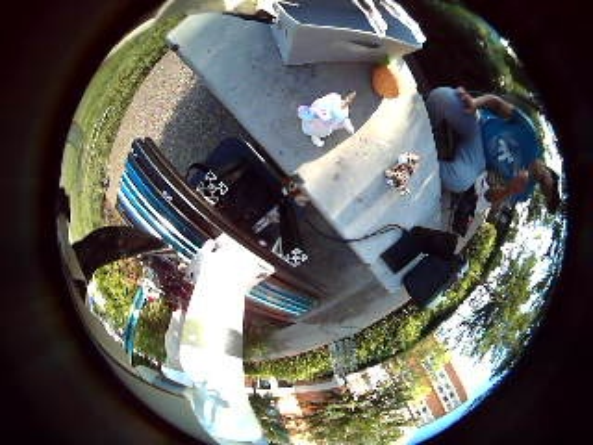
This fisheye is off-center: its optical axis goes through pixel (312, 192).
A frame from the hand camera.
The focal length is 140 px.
**Question:** distance pixel x=254, y=89 and pixel x=371, y=327
[1] 345.3 cm [2] 779.3 cm [3] 518.8 cm
**Answer:** 3

**Question:** What depth does the camera see pixel x=371, y=327 at?
[1] 462.6 cm [2] 305.7 cm [3] 133.5 cm [4] 202.1 cm
**Answer:** 2

**Question:** Which lies at a shorter distance from the camera: pixel x=330, y=266 or pixel x=254, y=89?
[1] pixel x=254, y=89 [2] pixel x=330, y=266
**Answer:** 1

**Question:** From where this photo was taken, how far away is pixel x=334, y=212?
[1] 67.4 cm [2] 47.6 cm [3] 33.7 cm
**Answer:** 2

**Question:** For the log: distance between pixel x=334, y=212 and pixel x=330, y=266?
[1] 107.5 cm [2] 220.4 cm [3] 926.5 cm [4] 451.9 cm
**Answer:** 1

